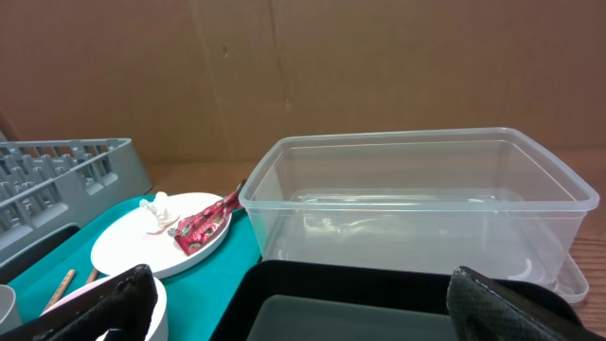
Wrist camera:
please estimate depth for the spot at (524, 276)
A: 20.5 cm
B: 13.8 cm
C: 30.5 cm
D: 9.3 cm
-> C
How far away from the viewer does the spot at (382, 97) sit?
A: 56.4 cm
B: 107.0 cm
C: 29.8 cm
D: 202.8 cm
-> A
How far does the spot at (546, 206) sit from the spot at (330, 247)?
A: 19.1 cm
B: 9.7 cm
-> A
